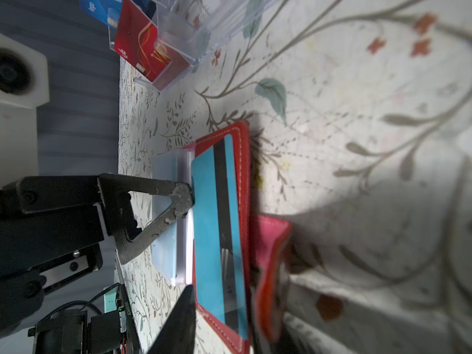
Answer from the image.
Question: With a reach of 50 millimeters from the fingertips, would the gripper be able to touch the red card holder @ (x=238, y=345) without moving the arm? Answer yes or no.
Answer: Yes

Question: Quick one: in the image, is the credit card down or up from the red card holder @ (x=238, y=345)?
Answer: Up

